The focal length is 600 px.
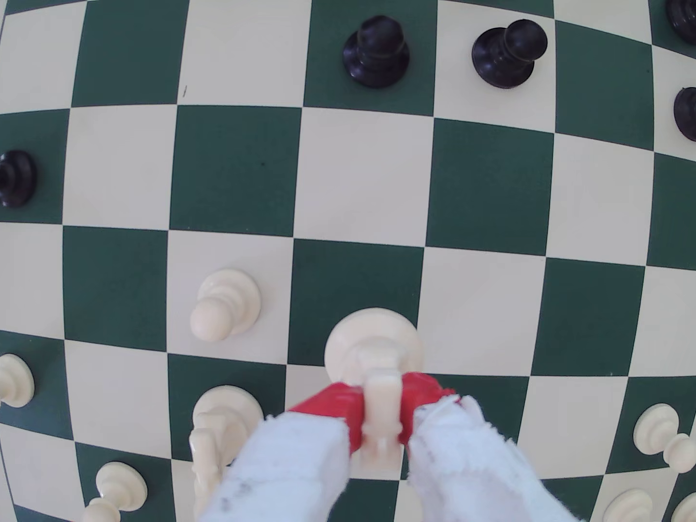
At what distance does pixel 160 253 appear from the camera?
0.549ft

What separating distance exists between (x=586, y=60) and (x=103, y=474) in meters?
0.204

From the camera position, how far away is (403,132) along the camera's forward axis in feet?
0.537

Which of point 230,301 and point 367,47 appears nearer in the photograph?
point 367,47

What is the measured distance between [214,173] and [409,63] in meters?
0.064

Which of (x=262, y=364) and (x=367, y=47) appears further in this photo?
(x=262, y=364)

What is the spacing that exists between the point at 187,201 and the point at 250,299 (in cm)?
3.4

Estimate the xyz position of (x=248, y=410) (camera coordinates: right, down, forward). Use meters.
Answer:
(-0.029, 0.043, 0.168)

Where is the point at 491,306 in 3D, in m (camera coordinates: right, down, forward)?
(0.042, 0.013, 0.170)

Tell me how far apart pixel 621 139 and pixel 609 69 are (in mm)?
23

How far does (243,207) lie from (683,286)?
0.470ft

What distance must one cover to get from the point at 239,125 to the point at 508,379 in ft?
0.357

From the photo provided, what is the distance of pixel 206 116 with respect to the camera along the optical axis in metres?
0.162

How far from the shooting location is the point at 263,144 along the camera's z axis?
16.4cm

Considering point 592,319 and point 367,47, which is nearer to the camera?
point 367,47

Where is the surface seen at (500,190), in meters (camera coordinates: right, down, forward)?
(0.044, -0.020, 0.166)

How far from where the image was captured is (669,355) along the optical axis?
17.3 cm

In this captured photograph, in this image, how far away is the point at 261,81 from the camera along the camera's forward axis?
0.161 m

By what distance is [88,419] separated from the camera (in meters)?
0.175

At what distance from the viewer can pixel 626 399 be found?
0.175m

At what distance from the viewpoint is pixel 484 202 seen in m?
0.166
